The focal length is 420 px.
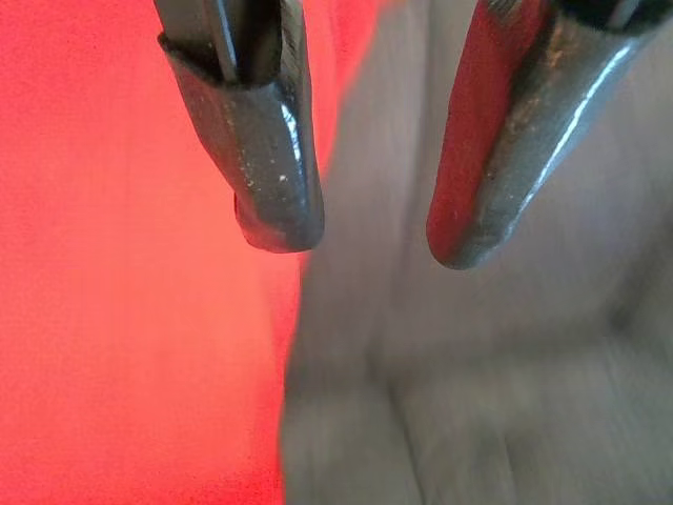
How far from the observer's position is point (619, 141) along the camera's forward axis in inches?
19.23

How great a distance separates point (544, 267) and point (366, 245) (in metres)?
0.276

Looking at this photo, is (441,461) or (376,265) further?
(441,461)

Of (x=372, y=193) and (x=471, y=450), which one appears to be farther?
(x=471, y=450)

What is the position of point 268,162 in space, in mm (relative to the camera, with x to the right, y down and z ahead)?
(-11, -14, 63)

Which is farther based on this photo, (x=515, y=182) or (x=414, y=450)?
(x=414, y=450)

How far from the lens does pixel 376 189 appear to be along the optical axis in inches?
17.34

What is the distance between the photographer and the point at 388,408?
62.1 cm

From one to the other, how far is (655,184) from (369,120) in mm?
424

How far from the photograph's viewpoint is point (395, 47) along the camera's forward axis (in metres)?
0.388

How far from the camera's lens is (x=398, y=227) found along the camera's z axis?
1.582 ft

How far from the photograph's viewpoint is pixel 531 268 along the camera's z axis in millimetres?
570

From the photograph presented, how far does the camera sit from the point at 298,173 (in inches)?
2.64

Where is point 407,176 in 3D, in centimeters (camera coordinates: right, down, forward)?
(7.4, -8.8, 45.0)

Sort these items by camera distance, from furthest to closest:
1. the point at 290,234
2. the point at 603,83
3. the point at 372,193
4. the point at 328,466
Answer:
the point at 328,466 > the point at 372,193 > the point at 290,234 > the point at 603,83

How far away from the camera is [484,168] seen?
6.5 centimetres

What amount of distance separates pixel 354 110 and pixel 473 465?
1.661ft

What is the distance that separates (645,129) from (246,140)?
1.950 ft

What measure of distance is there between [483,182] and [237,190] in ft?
0.132

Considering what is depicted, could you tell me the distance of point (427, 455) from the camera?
1.941 ft

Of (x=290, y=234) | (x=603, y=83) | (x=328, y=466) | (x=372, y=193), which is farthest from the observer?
(x=328, y=466)

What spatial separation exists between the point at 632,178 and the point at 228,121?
2.027 feet

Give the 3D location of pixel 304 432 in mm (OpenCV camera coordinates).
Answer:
(-47, 236, 553)
